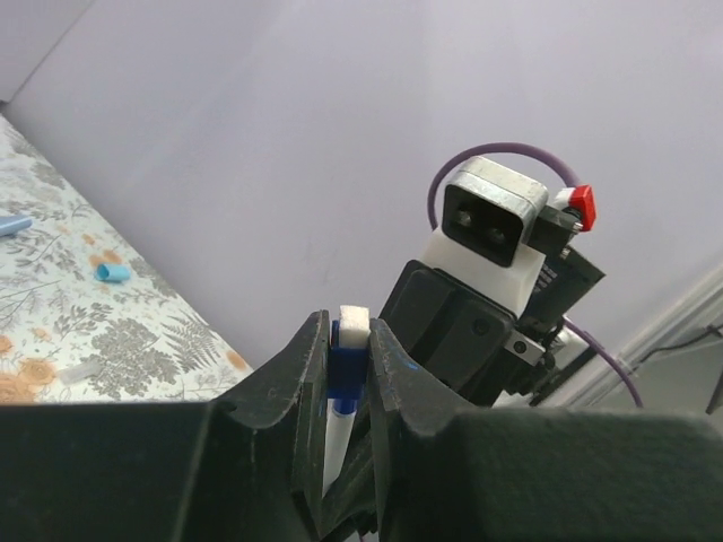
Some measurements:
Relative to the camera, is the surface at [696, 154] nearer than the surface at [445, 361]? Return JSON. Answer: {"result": false}
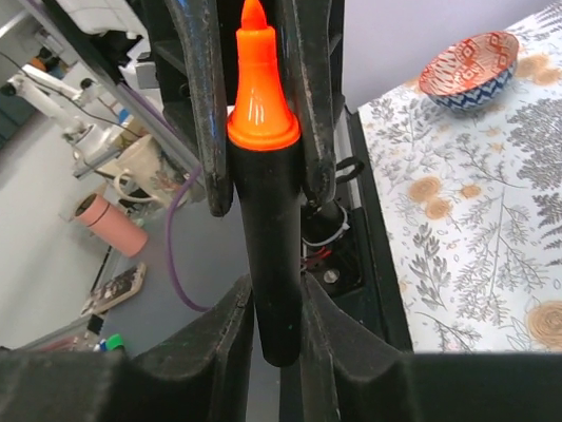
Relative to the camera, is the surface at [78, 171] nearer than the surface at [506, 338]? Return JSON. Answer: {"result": false}
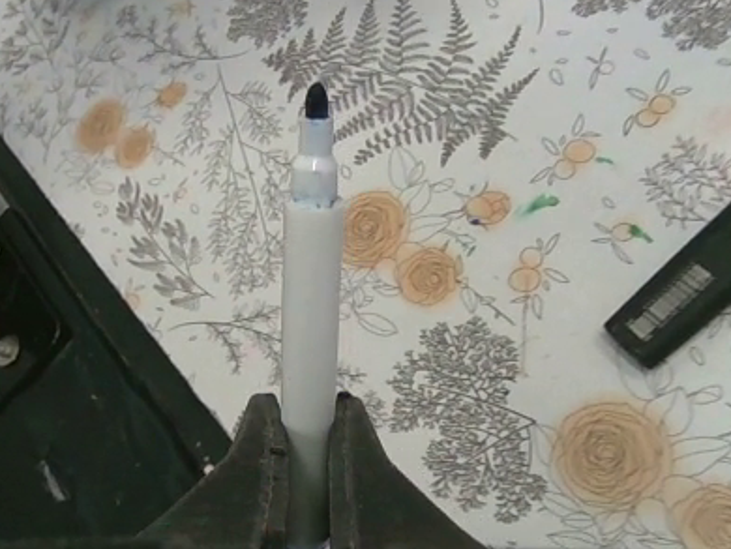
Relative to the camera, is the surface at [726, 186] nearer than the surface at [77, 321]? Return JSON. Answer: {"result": true}
